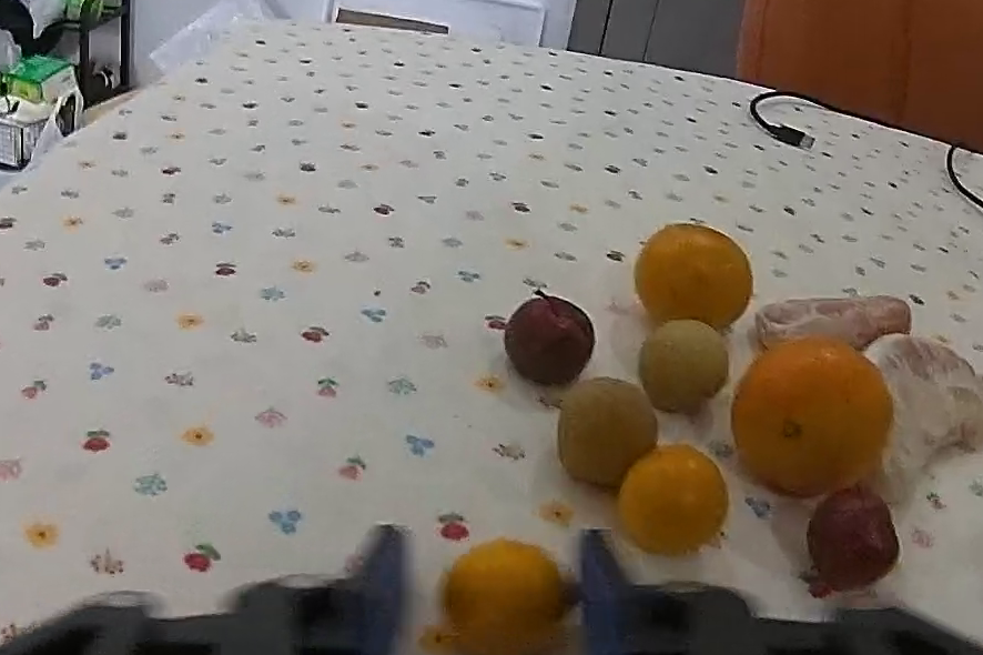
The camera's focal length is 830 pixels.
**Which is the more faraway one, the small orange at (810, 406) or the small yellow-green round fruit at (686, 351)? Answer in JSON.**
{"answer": "small yellow-green round fruit"}

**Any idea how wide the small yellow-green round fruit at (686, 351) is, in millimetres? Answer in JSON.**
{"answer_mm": 26}

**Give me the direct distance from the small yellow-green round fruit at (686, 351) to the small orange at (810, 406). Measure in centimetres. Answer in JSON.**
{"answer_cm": 4.3}

